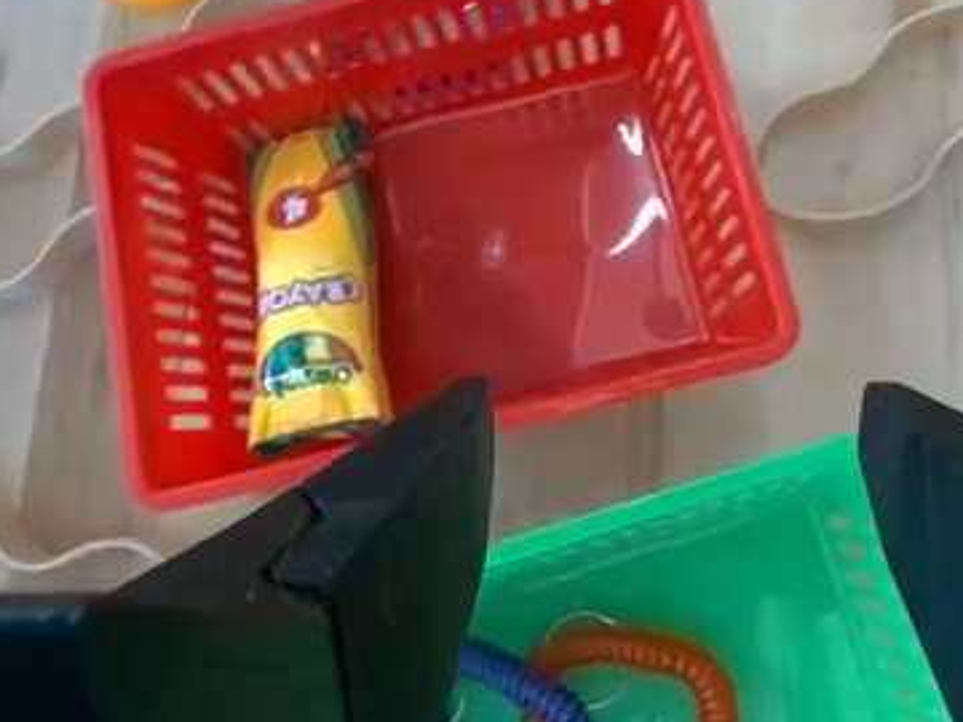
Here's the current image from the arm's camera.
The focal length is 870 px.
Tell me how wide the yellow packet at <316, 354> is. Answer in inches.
1.1 inches
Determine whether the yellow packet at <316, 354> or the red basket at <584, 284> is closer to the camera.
the yellow packet
